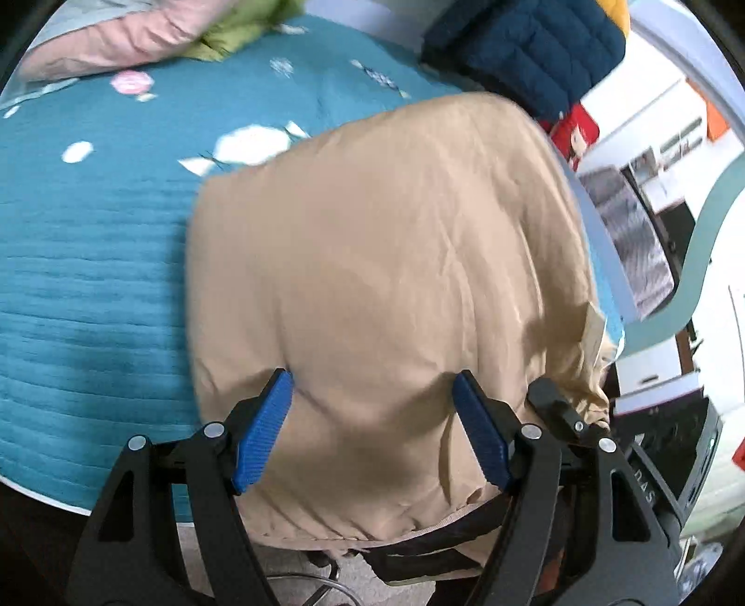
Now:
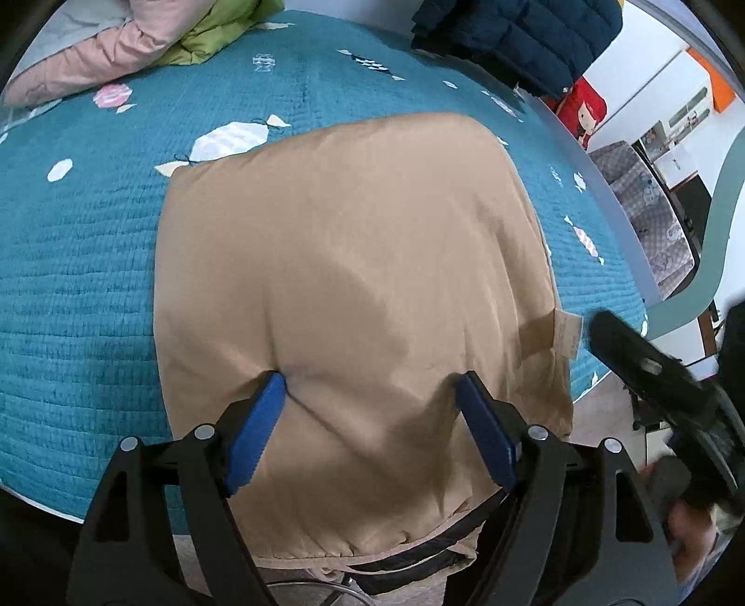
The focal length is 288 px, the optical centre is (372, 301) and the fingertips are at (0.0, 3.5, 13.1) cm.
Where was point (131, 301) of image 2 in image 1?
[157, 292]
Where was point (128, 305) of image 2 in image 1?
[153, 295]
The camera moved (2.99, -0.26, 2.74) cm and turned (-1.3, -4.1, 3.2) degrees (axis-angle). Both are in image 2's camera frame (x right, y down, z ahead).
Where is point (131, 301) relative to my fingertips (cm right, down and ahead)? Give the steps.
Match in image 1: (157, 292)
Lens distortion: too large to triangulate
Estimated depth ≈ 16.5 cm
Right of the camera ≈ -18.7 cm
Down from the camera ≈ 0.0 cm
Offset = (right, down, depth) − fingertips = (-18.7, 0.0, 16.5) − (0.0, 3.5, 13.1) = (-18.7, -3.5, 3.4) cm
If I closed now, would that point be between the fingertips? no
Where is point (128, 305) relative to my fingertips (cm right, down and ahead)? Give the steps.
Match in image 1: (153, 295)
Lens distortion: too large to triangulate
Estimated depth ≈ 16.3 cm
Right of the camera ≈ -19.0 cm
Down from the camera ≈ 0.3 cm
Offset = (right, down, depth) − fingertips = (-19.0, 0.3, 16.3) − (0.0, 3.5, 13.1) = (-19.0, -3.2, 3.2) cm
If I closed now, would that point be between the fingertips? no
